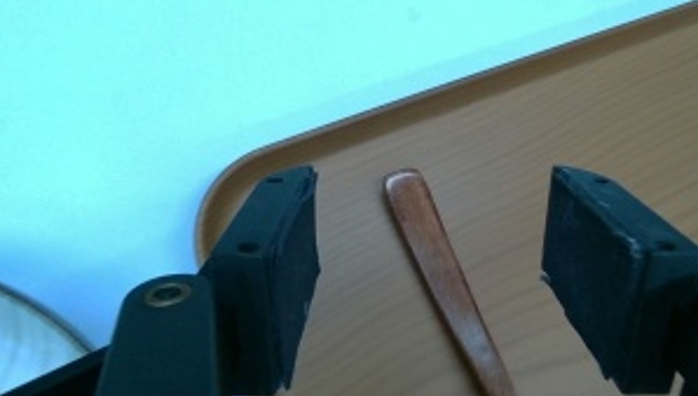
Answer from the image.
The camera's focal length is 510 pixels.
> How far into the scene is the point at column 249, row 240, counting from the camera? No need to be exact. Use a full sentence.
From the lens, the point at column 249, row 240 is about 3 inches away.
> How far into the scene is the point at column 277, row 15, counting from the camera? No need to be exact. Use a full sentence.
From the lens, the point at column 277, row 15 is about 9 inches away.
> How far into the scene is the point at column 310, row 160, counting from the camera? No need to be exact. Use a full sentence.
From the lens, the point at column 310, row 160 is about 8 inches away.
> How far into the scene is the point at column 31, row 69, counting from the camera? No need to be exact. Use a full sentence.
From the lens, the point at column 31, row 69 is about 8 inches away.
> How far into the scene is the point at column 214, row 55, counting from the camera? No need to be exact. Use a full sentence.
From the lens, the point at column 214, row 55 is about 9 inches away.
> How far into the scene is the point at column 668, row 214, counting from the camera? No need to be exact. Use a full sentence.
From the lens, the point at column 668, row 214 is about 8 inches away.
